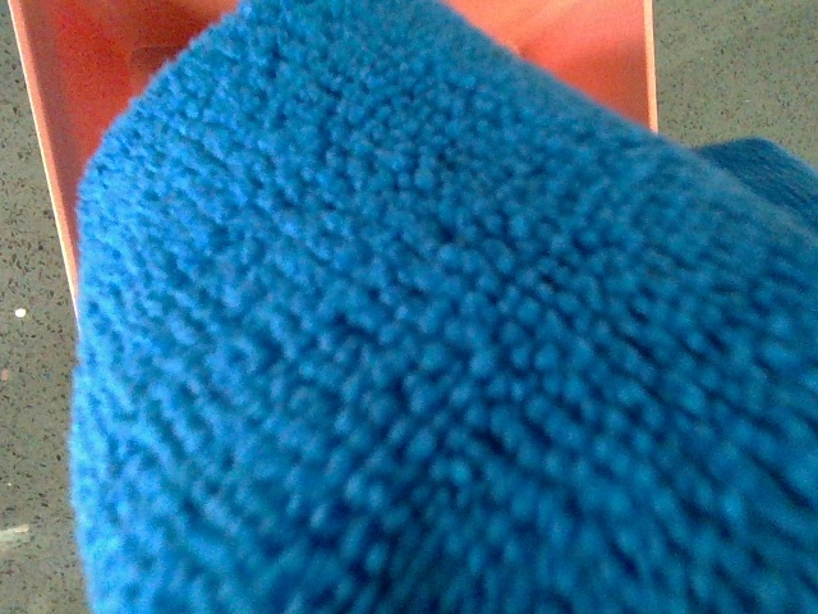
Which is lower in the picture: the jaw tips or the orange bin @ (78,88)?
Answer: The jaw tips.
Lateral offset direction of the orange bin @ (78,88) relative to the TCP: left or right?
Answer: Left.
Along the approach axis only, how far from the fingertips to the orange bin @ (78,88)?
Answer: Approx. 0.135 m.
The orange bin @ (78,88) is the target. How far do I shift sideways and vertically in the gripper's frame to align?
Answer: Left: 0.136 m, up: 0.047 m.
